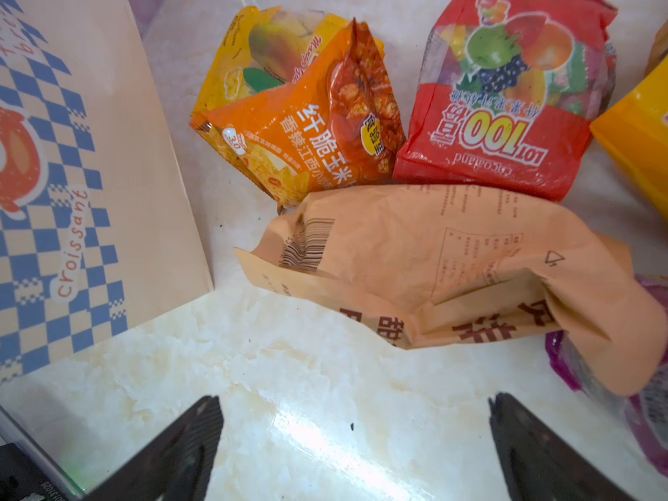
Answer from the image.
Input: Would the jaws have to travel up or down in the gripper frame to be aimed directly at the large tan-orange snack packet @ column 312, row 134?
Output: Up.
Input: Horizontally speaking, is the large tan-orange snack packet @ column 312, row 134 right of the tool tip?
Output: No.
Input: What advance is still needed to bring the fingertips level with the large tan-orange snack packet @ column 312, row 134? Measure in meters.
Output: 0.141 meters.
